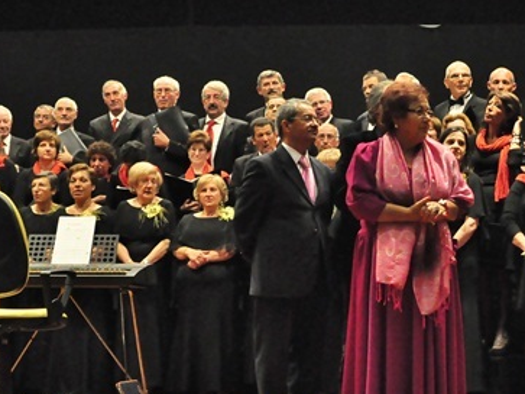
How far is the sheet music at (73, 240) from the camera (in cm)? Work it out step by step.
Endpoints: (73, 216), (73, 265)
Real span ≈ 23.3 cm
Apparent span = 265 − 216 = 49 px
Focal length ≈ 1430 px
Depth = focal length × real span / apparent span = 1430 × 23.3 / 49 = 680.0 cm
